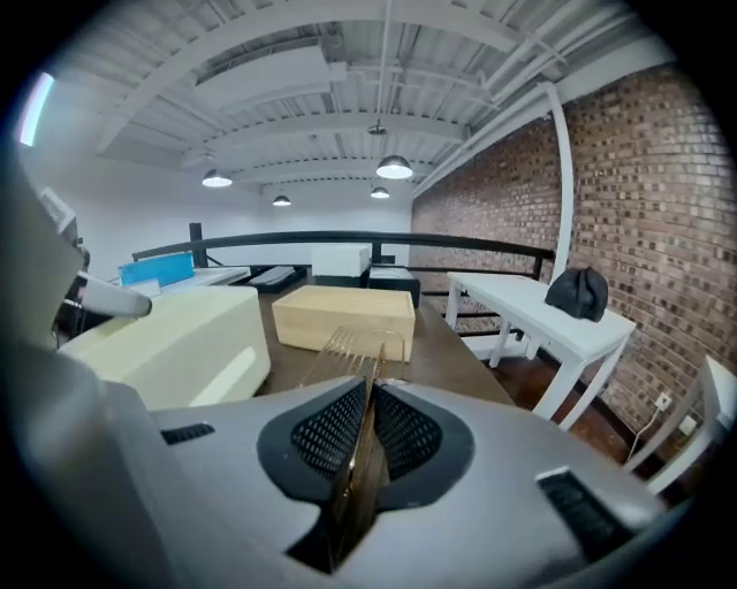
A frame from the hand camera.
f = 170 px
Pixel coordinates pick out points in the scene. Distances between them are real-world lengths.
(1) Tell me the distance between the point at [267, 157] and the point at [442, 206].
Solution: around 14.2 ft
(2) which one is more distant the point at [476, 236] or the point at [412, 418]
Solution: the point at [476, 236]
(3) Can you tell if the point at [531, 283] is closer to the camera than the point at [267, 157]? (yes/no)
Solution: yes
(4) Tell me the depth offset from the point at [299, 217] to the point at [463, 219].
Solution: around -8.0 ft
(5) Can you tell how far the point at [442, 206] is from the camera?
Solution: around 11.3 ft
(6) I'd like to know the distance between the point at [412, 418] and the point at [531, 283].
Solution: around 3.9 ft
